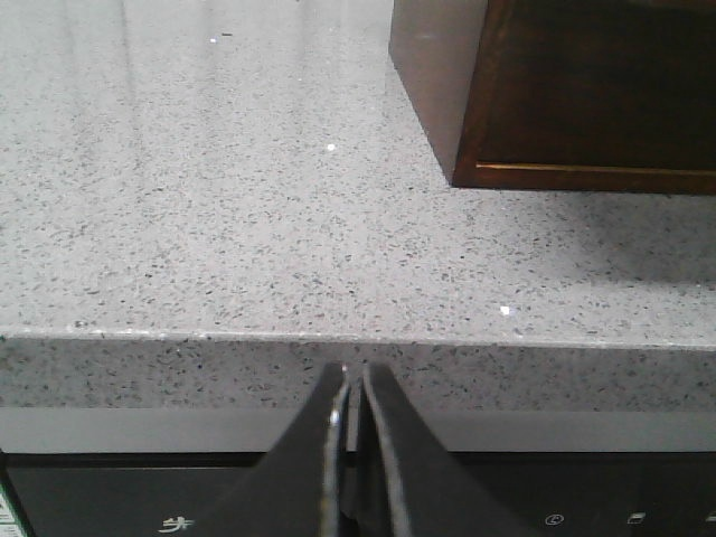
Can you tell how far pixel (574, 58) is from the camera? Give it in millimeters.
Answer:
~230 millimeters
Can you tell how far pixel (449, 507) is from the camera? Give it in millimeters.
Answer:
~64 millimeters
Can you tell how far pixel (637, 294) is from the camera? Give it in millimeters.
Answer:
~210 millimeters
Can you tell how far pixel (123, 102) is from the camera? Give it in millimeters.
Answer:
~330 millimeters
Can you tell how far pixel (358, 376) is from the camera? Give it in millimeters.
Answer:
~180 millimeters
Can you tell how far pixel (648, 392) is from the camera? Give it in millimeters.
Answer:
~197 millimeters
